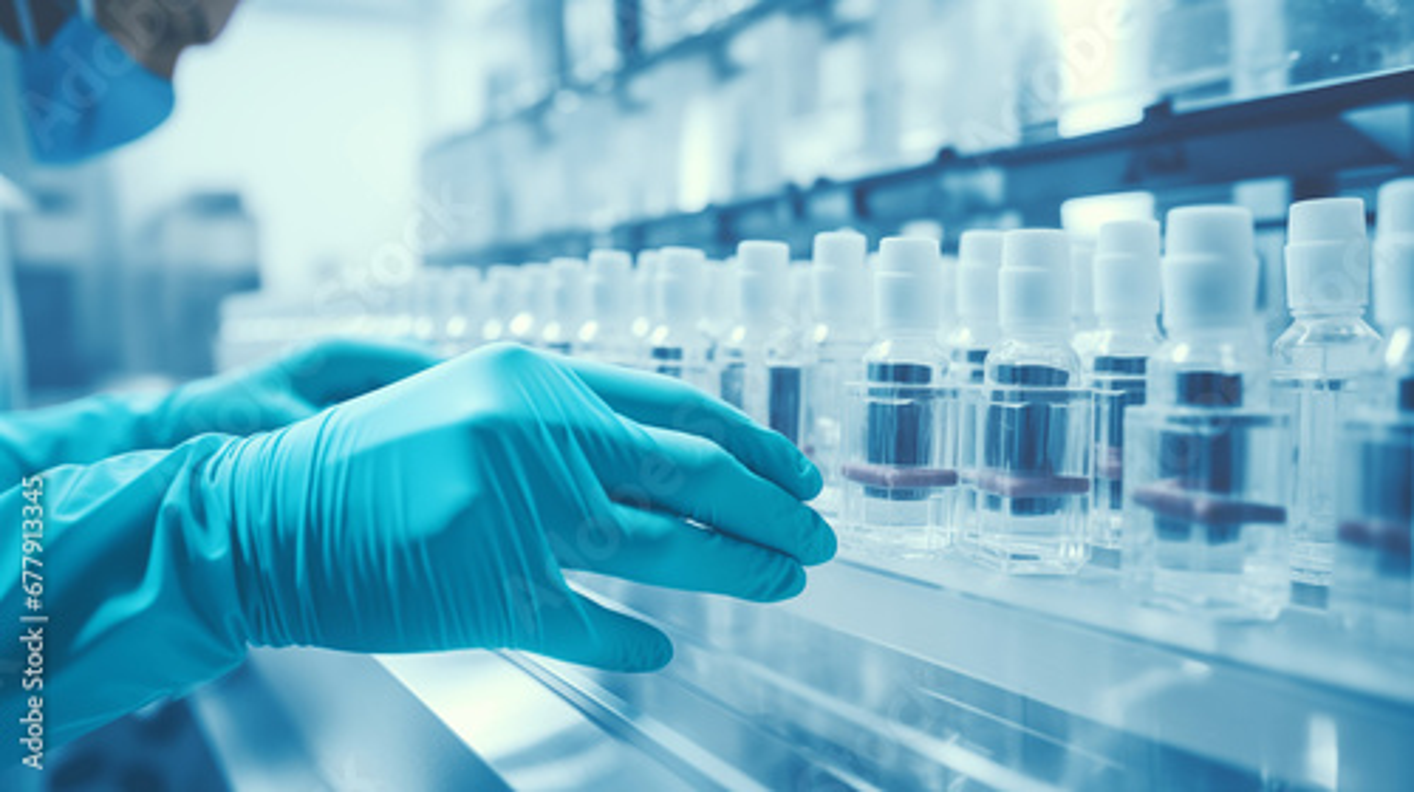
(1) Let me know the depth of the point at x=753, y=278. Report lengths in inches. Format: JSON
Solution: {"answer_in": 15.7}
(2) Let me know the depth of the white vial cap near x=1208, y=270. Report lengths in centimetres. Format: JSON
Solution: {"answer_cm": 26.7}
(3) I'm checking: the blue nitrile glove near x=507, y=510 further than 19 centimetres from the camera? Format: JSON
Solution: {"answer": true}
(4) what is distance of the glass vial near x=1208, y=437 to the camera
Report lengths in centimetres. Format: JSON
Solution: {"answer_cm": 26.1}
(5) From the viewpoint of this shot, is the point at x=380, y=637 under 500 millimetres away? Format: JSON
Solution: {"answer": true}
